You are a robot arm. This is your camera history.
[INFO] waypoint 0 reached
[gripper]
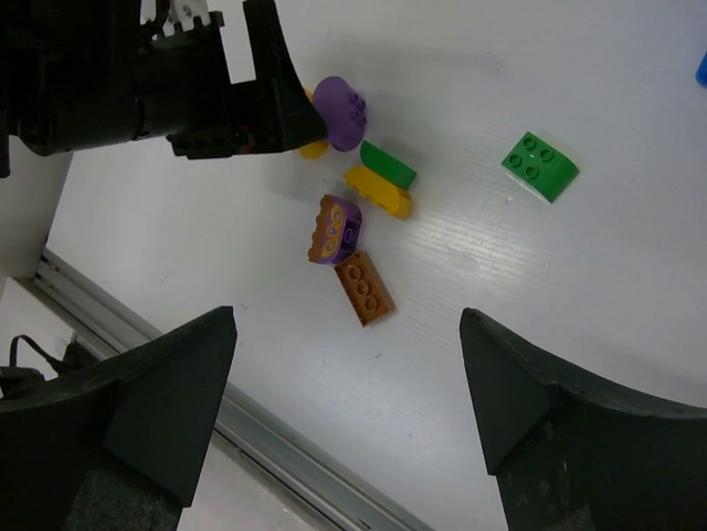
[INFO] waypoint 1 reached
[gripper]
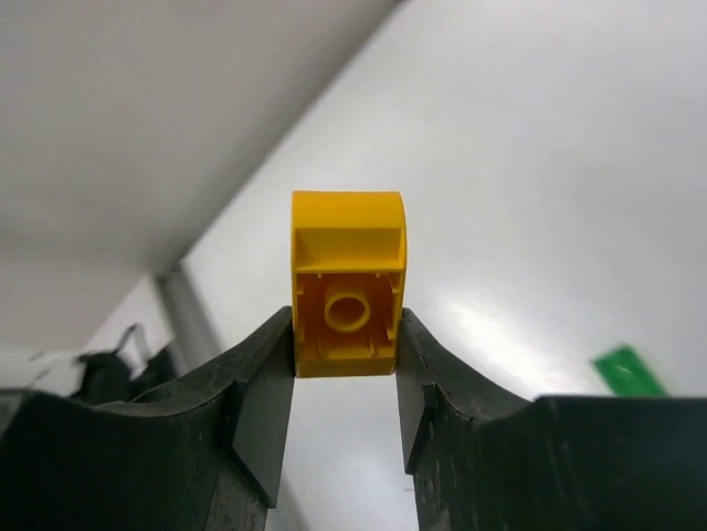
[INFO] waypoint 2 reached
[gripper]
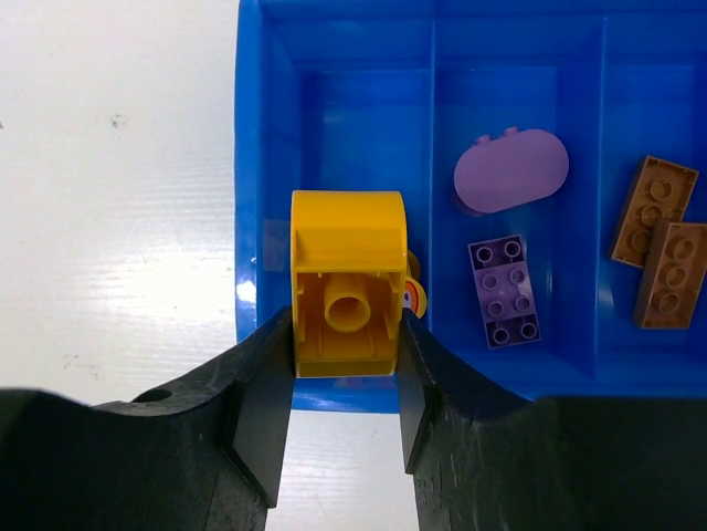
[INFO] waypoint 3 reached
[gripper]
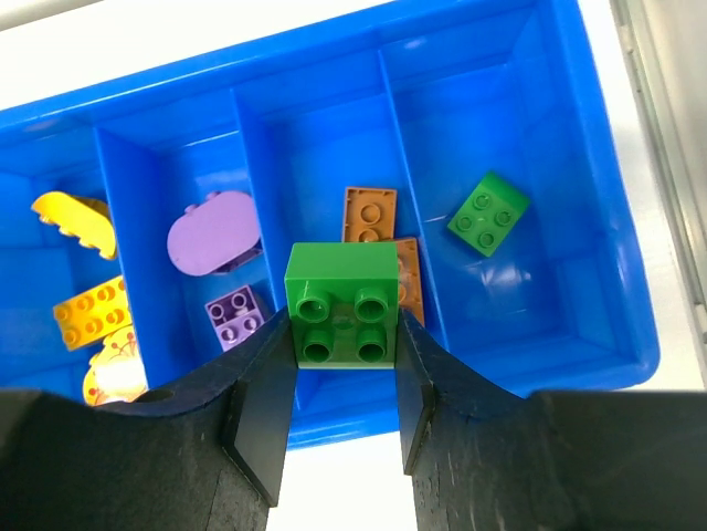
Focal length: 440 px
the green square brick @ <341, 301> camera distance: 12.8 cm
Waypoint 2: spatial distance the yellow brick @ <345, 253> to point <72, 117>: 27.1 cm
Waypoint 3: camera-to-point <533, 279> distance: 27.3 cm
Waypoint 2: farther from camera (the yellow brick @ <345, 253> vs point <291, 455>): point <291, 455>
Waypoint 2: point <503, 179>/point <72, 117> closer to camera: point <503, 179>
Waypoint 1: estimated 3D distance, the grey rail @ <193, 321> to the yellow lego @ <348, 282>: 62.3 cm
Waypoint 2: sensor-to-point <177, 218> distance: 28.6 cm
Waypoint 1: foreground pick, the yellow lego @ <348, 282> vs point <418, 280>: the yellow lego @ <348, 282>
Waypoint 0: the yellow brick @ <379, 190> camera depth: 37.1 cm
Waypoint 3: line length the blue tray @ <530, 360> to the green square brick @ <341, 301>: 15.1 cm
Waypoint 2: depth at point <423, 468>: 7.7 cm
